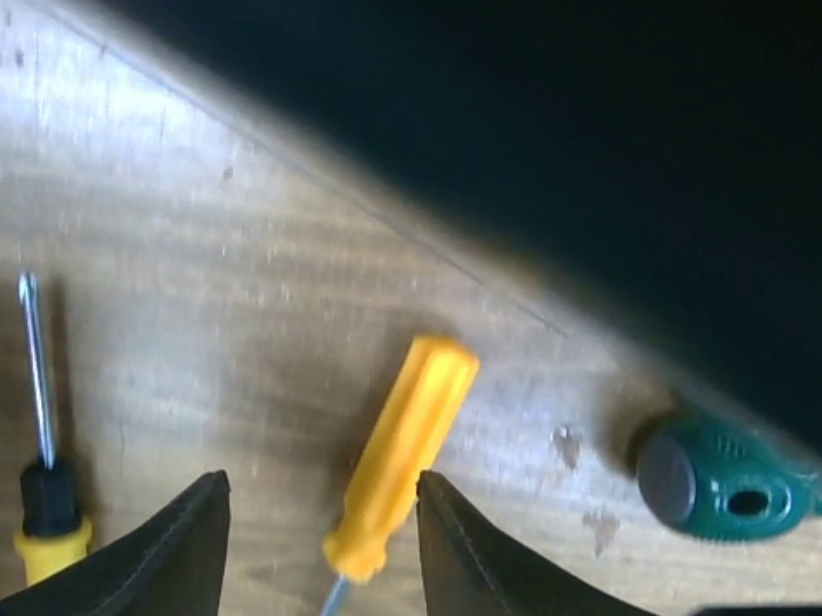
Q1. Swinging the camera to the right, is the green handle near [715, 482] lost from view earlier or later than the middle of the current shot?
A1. later

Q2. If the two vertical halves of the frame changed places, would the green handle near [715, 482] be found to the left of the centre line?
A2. yes

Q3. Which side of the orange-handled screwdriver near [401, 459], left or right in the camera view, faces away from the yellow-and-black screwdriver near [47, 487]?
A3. right

